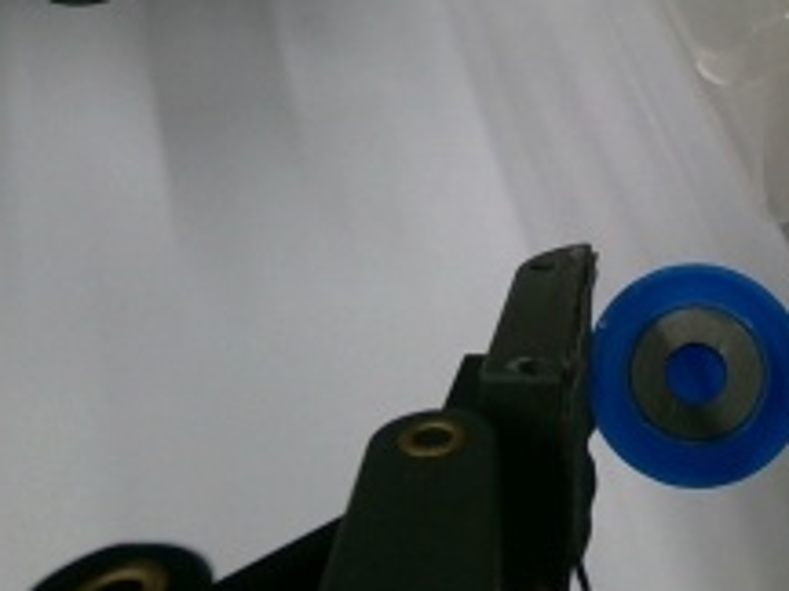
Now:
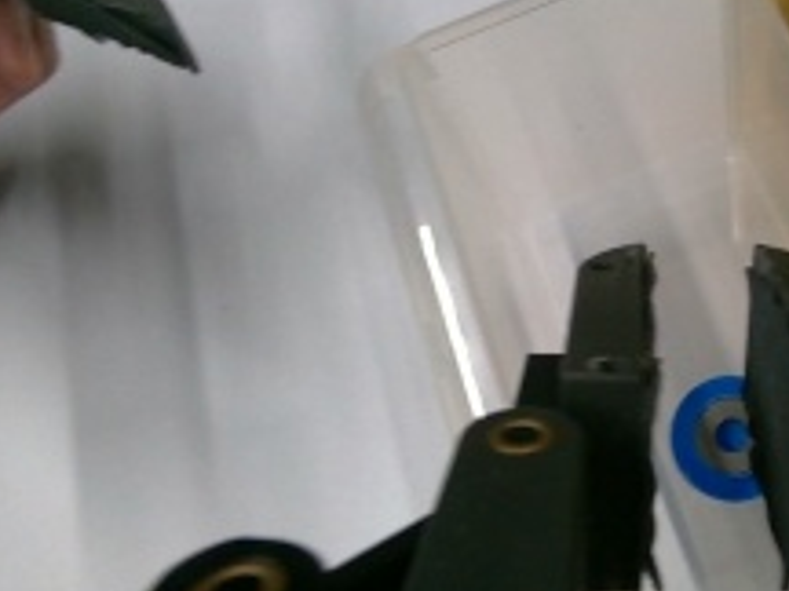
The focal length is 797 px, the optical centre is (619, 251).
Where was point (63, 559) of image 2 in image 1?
[163, 236]
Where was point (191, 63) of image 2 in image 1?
out of view
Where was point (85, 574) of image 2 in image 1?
[186, 247]
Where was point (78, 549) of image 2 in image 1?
[176, 226]
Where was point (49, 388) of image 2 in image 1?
[135, 94]
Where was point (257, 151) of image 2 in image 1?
out of view
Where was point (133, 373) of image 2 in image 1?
[219, 78]
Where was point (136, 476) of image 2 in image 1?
[230, 163]
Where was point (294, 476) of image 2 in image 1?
[388, 154]
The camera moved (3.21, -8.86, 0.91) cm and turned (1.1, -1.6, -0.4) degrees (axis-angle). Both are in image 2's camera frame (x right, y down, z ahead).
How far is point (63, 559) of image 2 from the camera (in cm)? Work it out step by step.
In image 1: (163, 236)
Lens distortion: small
Without the rotation = (163, 236) rotated by (-1.1, 1.6, 0.4) degrees = (192, 248)
Shift in y = 248 − 559 = -311 px
Pixels from centre = 248 − 251 = -3 px
Depth = (focal length × move down − pixels from centre × move ahead) / shift = (797 × (-8.86) − (-3) × 0.91) / (-311) = (-7061.42 − (-2.73)) / (-311) = -7058.69 / (-311) = 22.7 cm
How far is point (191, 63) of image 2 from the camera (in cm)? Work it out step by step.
In image 1: out of view, so can't triangulate
Depth ≈ 19.4 cm
